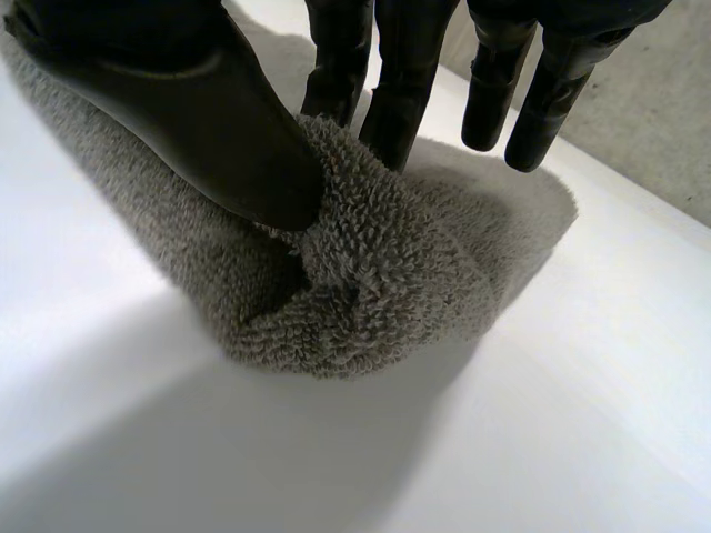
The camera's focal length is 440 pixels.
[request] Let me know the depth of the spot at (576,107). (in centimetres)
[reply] The spot at (576,107) sits about 61.8 cm away.
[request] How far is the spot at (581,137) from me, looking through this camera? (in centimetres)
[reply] Somewhere near 62.6 cm.
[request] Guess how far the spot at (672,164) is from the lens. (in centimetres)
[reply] About 57.6 cm.
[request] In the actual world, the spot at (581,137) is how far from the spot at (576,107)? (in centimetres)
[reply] Looks like 4.3 cm.
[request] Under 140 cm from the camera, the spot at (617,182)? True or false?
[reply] True.
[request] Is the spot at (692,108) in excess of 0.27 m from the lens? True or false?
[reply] True.
